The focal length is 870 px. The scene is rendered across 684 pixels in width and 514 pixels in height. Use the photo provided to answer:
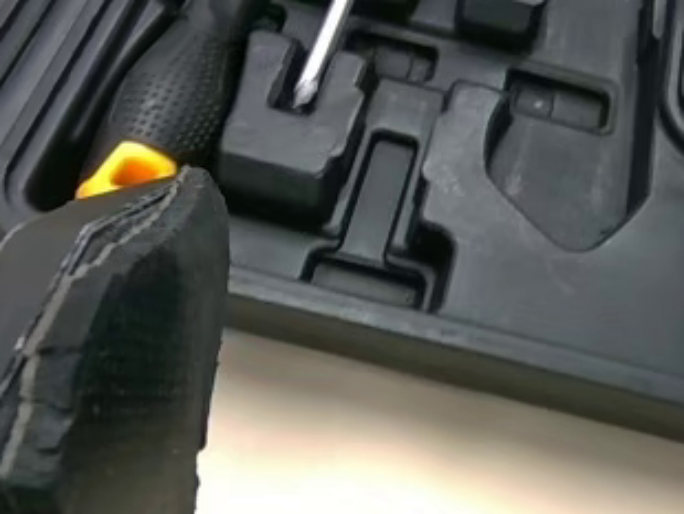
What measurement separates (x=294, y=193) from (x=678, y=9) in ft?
0.389

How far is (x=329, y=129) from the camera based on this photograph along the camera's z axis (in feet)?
0.698

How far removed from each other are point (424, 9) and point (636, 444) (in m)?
0.133

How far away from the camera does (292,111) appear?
0.217 metres

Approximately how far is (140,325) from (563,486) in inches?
5.14

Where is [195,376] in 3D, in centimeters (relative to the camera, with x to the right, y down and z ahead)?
(-1.4, 1.1, 8.6)

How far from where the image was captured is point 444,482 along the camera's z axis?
0.589 ft

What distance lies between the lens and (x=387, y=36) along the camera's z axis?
24.1cm

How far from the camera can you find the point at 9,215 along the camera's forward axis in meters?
0.191

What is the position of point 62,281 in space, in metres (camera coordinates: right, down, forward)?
(-0.021, 0.002, 0.069)

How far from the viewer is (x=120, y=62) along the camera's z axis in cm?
21.9

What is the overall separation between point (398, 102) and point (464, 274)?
0.188ft

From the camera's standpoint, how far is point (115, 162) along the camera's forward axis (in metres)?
0.199

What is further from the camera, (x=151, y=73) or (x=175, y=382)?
(x=151, y=73)

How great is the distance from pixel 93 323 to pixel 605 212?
174 mm

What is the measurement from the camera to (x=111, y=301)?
68 millimetres

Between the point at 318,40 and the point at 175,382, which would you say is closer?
the point at 175,382

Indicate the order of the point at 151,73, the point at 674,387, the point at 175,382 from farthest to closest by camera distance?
the point at 151,73 → the point at 674,387 → the point at 175,382

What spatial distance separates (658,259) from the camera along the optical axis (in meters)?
0.198

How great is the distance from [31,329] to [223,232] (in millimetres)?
37

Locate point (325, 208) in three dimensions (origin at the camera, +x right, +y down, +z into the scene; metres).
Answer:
(-0.003, -0.012, 0.210)

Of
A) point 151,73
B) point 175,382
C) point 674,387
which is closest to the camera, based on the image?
point 175,382

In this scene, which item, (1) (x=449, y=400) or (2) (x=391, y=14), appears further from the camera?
(2) (x=391, y=14)
